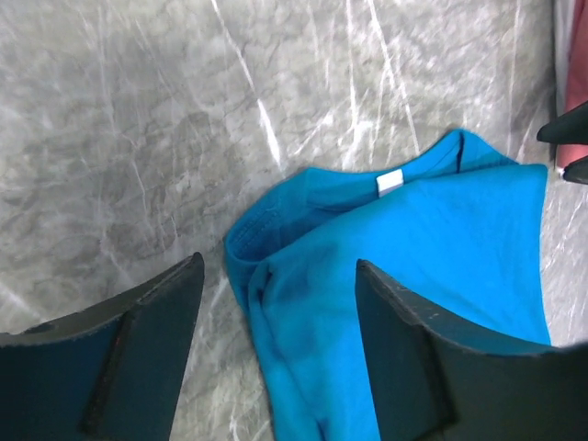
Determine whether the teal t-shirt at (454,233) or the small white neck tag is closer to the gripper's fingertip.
small white neck tag
